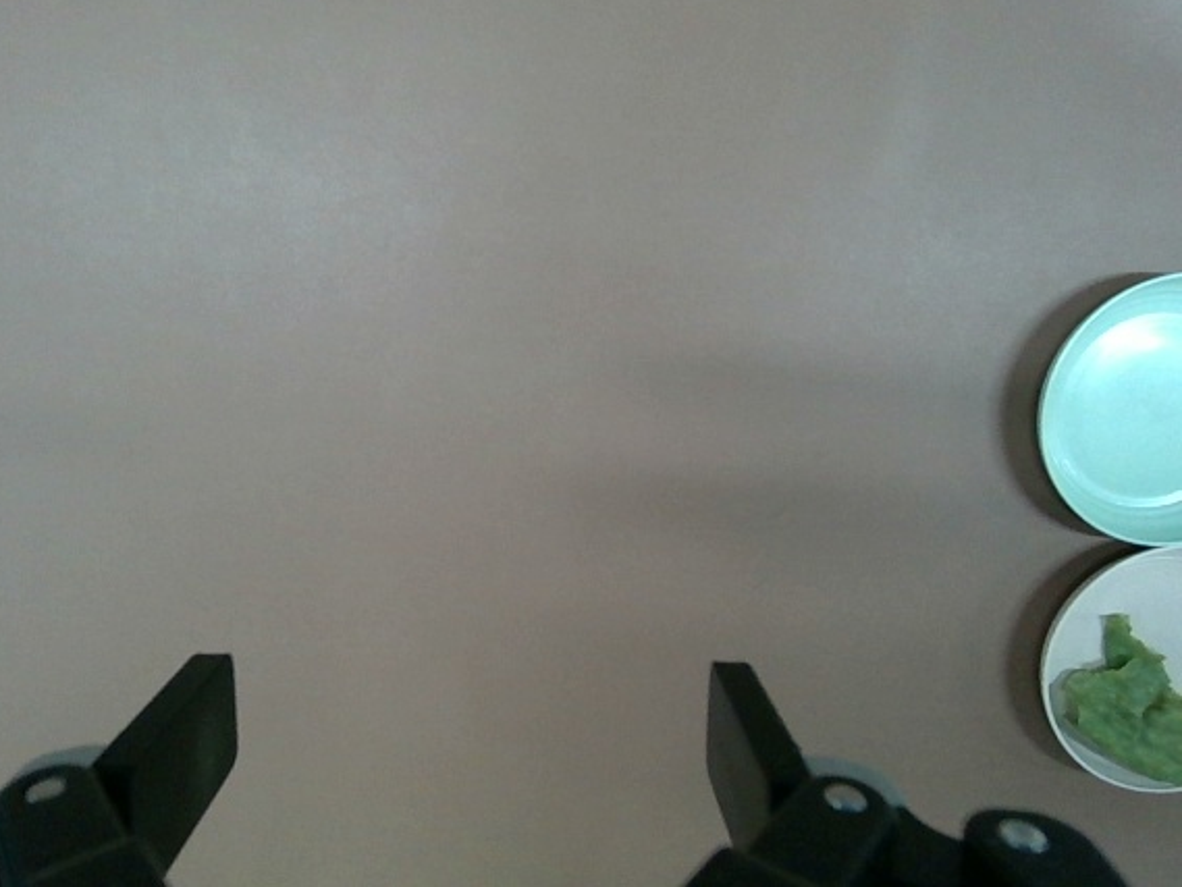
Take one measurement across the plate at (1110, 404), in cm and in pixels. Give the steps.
Real size ≈ 17.2 cm
Opposite edges: (1110, 300), (1110, 534)
Size in the image = 534 - 300 = 234 px
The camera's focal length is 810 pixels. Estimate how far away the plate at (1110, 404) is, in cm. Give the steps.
Distance from the camera = focal length * real size / size in the image = 810 * 17.2 / 234 = 59.5 cm
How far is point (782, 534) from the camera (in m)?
0.602
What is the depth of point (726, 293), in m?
0.575
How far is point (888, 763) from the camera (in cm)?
63.1
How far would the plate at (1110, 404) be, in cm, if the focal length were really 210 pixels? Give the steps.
Distance from the camera = focal length * real size / size in the image = 210 * 17.2 / 234 = 15.4 cm
